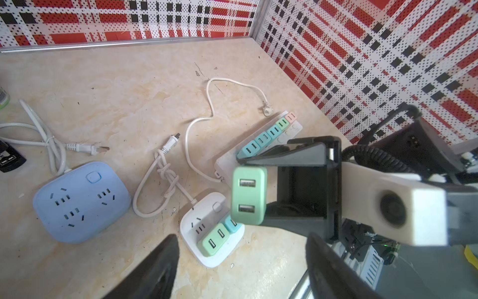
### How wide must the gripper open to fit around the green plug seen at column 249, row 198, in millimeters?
Around 26 millimeters across.

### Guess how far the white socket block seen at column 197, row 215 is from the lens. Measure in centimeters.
That's 29.8 centimeters.

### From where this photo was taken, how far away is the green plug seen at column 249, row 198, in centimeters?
It's roughly 12.5 centimeters from the lens.

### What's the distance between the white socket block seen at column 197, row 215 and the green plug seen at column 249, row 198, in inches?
Just about 8.2 inches.

